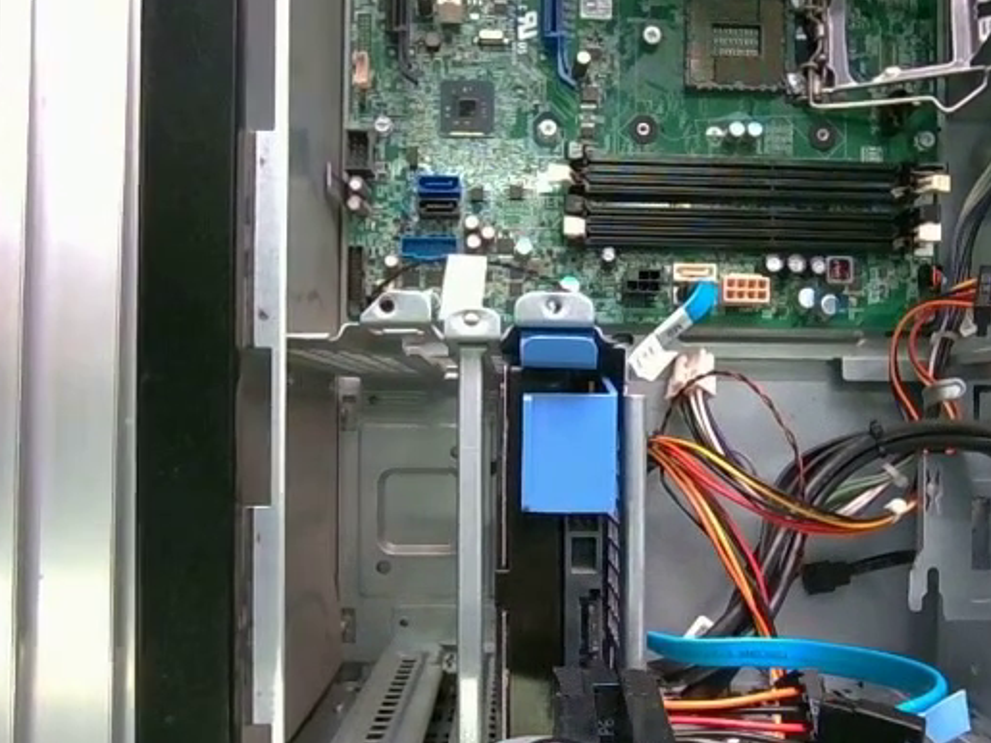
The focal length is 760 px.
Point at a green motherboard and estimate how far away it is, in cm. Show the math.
Location: (657, 62)
Edges: (349, 123), (936, 135)
Apparent size = sqrt((936 - 349)^2 + (135 - 123)^2) = 587 px
Actual size ≈ 24.4 cm
Distance = focal length * actual size / apparent size = 760 * 24.4 / 587 = 31.6 cm
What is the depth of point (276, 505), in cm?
15.7
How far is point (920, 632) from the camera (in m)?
0.33
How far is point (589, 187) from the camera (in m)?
0.30
